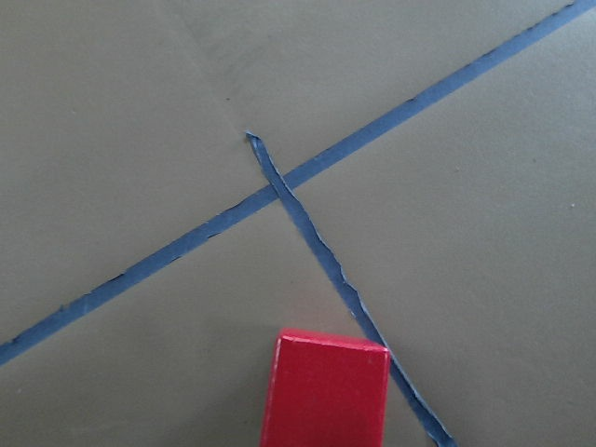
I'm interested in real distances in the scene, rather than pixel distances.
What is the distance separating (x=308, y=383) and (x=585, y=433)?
0.141 metres

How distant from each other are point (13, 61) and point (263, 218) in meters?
0.166

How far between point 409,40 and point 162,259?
7.09 inches

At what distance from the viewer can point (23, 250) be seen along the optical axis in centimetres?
22.1

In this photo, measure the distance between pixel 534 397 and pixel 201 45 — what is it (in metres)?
0.252

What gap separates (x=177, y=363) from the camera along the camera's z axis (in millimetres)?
212

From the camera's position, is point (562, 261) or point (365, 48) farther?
point (365, 48)

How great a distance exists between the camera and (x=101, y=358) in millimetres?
212

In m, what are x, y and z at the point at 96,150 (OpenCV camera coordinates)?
(-0.108, -0.040, 0.231)

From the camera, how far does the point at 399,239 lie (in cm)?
22.3

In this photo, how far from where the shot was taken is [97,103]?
235 millimetres

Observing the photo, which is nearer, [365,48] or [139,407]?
[139,407]

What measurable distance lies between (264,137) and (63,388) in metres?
0.160

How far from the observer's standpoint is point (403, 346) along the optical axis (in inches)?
8.40

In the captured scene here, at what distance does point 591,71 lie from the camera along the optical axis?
0.790 ft

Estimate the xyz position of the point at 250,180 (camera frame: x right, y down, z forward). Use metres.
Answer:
(-0.025, -0.024, 0.228)

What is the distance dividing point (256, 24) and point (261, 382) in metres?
0.192

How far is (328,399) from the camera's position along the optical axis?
0.177 m

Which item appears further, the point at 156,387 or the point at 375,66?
the point at 375,66

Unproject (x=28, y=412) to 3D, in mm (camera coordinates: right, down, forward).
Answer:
(-130, 90, 207)

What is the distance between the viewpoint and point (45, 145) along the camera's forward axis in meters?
0.231
